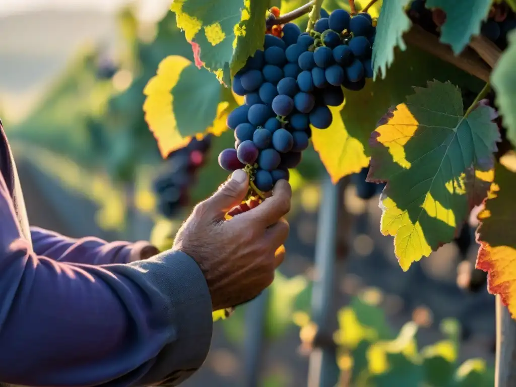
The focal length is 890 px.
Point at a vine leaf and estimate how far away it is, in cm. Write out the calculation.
Location: (430, 167)
Edges: (403, 269), (450, 83)
Size in pixels = √((450 − 403)² + (269 − 83)²) = 192 px
True size ≈ 15.4 cm
Depth = focal length × true size ÷ size in pixels = 890 × 15.4 ÷ 192 = 71.4 cm
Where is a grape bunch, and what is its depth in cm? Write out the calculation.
Location: (295, 92)
Edges: (233, 170), (360, 14)
Size in pixels = √((360 − 233)² + (170 − 14)²) = 201 px
True size ≈ 17.7 cm
Depth = focal length × true size ÷ size in pixels = 890 × 17.7 ÷ 201 = 78.4 cm
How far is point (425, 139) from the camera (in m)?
0.72
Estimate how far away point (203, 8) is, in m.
0.76
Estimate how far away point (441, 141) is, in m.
0.71
